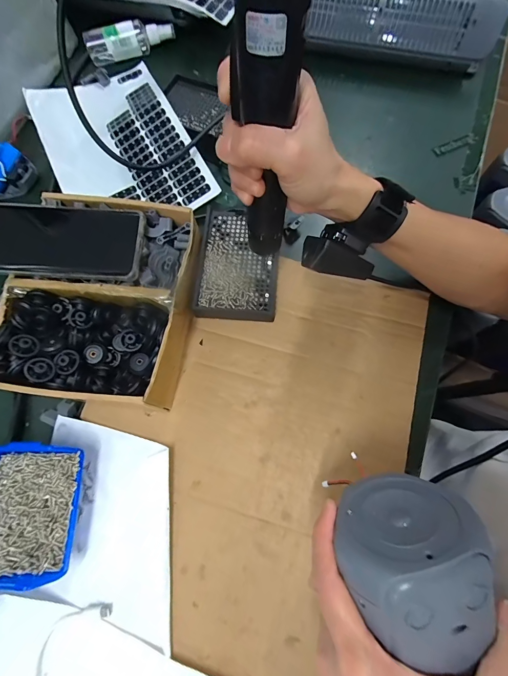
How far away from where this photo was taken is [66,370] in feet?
0.985

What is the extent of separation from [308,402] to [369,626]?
18.4 cm

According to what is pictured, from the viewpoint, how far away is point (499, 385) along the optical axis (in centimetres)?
45.4

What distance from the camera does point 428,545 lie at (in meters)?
0.165

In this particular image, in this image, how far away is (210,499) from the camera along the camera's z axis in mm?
304

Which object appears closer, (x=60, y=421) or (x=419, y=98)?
(x=60, y=421)

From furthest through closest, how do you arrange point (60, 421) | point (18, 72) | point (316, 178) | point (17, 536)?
1. point (18, 72)
2. point (60, 421)
3. point (17, 536)
4. point (316, 178)

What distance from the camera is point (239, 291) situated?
353 mm

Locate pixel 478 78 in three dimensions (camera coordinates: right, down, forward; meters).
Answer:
(0.316, -0.366, 0.448)

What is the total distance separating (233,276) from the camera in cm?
35.8

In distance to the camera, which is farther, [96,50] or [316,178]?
[96,50]

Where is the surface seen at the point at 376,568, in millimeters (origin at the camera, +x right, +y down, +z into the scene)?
(62, 118, 162)

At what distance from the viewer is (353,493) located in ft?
0.696

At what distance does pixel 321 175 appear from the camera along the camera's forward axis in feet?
0.735

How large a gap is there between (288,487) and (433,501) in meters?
0.144

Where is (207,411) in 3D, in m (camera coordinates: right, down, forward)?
(-0.049, 0.078, 0.333)

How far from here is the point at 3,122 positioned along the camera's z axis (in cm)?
44.7

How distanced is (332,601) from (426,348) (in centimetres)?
25.3

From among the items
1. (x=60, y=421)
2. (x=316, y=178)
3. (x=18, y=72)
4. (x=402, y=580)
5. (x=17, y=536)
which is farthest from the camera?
(x=18, y=72)

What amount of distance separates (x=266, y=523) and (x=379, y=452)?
12.7 cm

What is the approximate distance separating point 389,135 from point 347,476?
43.7 cm

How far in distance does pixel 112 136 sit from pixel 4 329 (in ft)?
1.007

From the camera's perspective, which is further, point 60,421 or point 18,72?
point 18,72
